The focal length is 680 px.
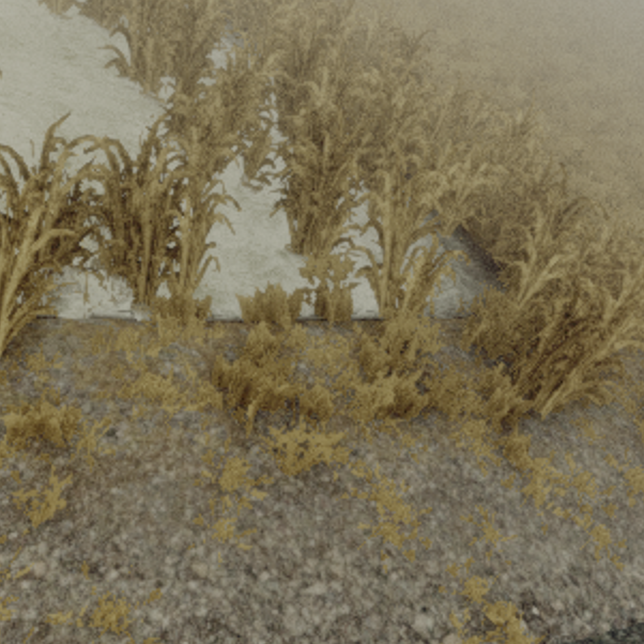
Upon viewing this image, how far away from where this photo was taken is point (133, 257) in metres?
6.61

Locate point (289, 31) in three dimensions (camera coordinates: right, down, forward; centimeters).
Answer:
(-49, -442, 980)

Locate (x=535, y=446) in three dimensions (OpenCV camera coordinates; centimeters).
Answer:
(216, 118, 705)

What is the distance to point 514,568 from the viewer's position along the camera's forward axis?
5958mm

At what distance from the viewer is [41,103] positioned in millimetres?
9164

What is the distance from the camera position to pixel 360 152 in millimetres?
8847

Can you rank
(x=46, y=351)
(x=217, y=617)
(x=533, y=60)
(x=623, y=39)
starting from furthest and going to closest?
(x=623, y=39) > (x=533, y=60) > (x=46, y=351) > (x=217, y=617)

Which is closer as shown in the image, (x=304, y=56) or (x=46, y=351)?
(x=46, y=351)

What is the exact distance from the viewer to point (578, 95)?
16362 mm

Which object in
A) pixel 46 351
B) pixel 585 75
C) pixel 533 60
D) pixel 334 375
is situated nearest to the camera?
pixel 46 351

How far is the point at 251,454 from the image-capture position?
19.0 ft

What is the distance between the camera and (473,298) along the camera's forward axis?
888 cm

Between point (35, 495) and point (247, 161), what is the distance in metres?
5.34

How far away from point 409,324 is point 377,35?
7.63 meters

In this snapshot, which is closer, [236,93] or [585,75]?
[236,93]

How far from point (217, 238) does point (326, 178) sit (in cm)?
165

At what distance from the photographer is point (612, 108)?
16427 millimetres

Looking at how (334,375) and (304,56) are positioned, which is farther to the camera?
(304,56)

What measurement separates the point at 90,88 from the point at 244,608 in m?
7.61

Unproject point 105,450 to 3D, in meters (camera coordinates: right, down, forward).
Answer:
(-1.53, 0.86, 5.34)

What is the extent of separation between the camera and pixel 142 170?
6381mm

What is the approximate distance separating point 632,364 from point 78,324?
661 centimetres

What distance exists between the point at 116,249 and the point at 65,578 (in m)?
3.08
